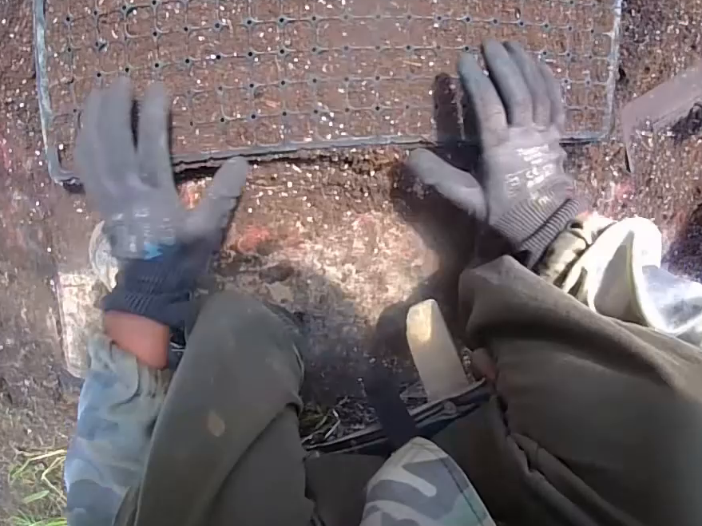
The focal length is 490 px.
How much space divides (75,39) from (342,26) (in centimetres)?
22.4

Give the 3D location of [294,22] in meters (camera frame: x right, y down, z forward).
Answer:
(-0.050, -0.187, 0.352)

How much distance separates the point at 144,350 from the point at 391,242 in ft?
0.88

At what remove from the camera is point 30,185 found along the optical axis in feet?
1.36

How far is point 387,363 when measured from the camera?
1.852 feet

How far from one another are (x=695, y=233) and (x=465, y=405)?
44.8 centimetres

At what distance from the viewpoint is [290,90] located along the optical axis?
37.9 cm

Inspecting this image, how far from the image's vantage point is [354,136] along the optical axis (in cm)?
40.3

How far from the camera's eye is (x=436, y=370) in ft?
1.39

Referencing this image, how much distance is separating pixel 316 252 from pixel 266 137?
0.14 meters

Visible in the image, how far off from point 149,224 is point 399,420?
252mm

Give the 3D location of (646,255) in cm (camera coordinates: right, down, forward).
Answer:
(23.7, -0.4, 34.5)

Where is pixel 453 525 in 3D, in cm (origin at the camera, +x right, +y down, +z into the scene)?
(4.6, 13.0, 21.4)

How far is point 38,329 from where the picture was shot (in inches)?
19.20

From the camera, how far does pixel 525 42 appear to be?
38.0cm

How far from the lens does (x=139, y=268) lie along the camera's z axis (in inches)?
13.46

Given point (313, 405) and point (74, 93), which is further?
point (313, 405)

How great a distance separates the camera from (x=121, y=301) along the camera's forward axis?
353mm

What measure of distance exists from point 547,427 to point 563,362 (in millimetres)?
38
